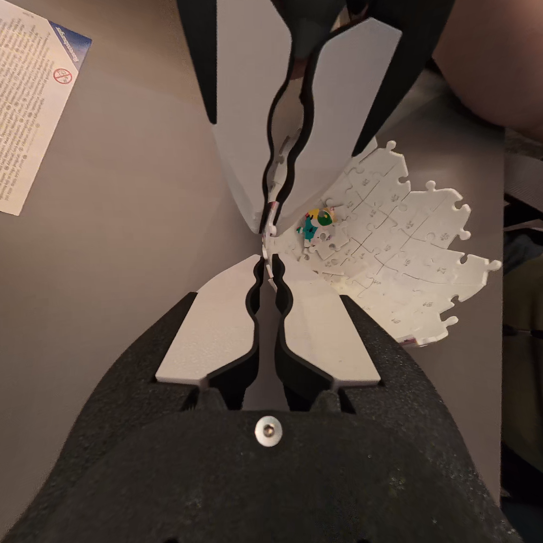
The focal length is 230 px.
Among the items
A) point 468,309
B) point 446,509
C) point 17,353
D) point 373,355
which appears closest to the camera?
point 446,509

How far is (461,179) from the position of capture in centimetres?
23.3

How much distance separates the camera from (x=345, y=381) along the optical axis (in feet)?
0.21

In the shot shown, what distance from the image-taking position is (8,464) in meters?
0.15

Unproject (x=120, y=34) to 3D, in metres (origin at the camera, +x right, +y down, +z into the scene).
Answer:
(-0.121, -0.190, 0.182)

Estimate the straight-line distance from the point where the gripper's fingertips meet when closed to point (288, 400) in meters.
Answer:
0.12

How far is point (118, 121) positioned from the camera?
177 millimetres

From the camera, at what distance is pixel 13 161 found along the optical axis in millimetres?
161

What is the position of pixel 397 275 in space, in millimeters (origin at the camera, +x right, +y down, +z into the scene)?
(92, 3, 167)

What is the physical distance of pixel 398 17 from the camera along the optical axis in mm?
77

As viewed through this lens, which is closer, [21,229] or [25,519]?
[25,519]

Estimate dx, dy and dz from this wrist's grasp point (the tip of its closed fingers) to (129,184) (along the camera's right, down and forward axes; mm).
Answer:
(-107, -58, 31)

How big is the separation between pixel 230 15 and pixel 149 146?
0.438ft

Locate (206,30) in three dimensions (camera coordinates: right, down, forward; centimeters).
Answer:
(-2.2, -8.1, 7.7)

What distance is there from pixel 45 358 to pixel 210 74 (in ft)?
0.65

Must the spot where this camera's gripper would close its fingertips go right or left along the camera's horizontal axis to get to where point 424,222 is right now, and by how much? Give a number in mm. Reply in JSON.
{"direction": "right", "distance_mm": 107}

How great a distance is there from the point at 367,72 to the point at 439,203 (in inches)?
4.02

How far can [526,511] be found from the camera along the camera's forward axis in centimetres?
34.5

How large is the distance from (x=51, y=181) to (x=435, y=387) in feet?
1.16

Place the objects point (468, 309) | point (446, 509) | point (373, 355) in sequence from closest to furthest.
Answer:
point (446, 509) < point (373, 355) < point (468, 309)

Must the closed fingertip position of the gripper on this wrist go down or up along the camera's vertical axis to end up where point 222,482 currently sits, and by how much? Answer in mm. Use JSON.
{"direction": "down", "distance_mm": 48}

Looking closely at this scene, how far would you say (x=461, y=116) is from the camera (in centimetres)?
24.0

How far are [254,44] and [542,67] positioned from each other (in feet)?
0.88

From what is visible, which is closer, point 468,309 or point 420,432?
point 420,432

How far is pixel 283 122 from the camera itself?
0.663 feet

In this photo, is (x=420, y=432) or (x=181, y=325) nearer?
(x=420, y=432)

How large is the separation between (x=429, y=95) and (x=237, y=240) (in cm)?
25.0
